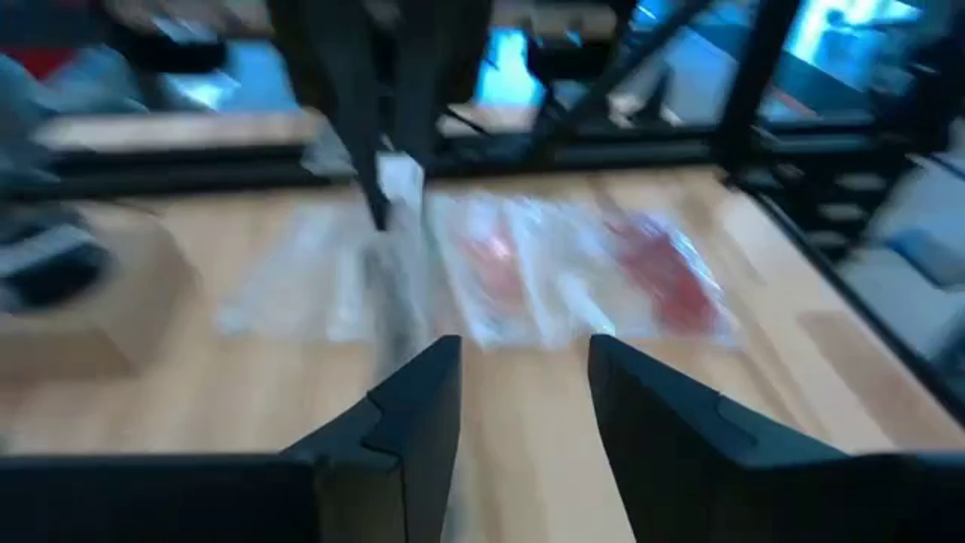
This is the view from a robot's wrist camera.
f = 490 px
(1) Lateral shift needed to align the end effector with the small cardboard box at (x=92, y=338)?
Options: 25.7 centimeters left | 25.7 centimeters right
Solution: 25.7 centimeters left
(2) What distance separates the small cardboard box from the camera?
Options: 30.2 centimeters | 18.8 centimeters
Solution: 30.2 centimeters
